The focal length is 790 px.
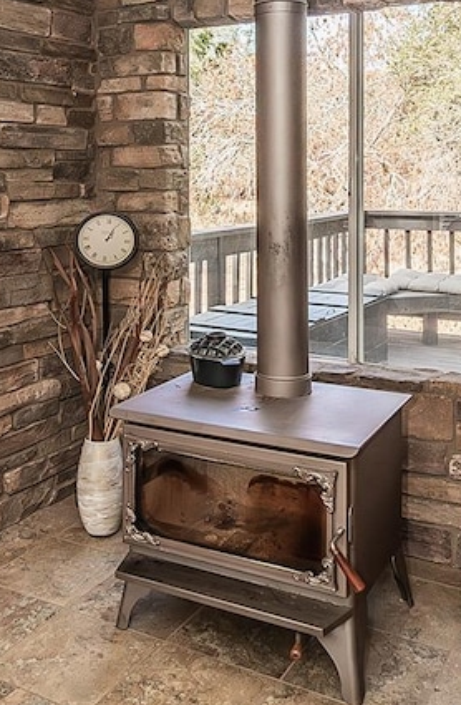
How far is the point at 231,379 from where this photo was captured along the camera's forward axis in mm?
2671

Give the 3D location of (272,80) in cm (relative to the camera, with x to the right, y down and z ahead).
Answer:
(13, -86, 240)

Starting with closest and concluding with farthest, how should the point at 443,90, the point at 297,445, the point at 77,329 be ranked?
1. the point at 297,445
2. the point at 443,90
3. the point at 77,329

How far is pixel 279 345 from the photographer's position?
2.58 m

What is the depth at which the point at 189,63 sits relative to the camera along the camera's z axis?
339 centimetres

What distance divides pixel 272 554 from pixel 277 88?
1.40m

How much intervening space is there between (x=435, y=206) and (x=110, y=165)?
1.49 metres

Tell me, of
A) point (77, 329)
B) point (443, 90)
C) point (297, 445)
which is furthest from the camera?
point (77, 329)

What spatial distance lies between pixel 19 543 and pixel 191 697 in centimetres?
117

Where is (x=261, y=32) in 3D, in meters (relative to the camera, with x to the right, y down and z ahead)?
(0.10, -1.02, 2.38)

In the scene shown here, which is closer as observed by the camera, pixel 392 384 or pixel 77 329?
pixel 392 384

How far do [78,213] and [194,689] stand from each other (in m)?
1.96

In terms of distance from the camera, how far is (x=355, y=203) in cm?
307

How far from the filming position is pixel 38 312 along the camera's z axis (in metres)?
3.42

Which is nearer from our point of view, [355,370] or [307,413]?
[307,413]

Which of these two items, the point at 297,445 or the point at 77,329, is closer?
the point at 297,445

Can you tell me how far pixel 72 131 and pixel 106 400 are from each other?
1.17 metres

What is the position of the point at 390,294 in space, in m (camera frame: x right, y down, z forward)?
(0.63, -0.24, 3.11)

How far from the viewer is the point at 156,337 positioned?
3.40 meters

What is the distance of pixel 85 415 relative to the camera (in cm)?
378

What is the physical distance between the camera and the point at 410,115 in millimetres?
2892

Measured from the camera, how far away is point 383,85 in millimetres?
2918

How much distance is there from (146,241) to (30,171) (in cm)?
58
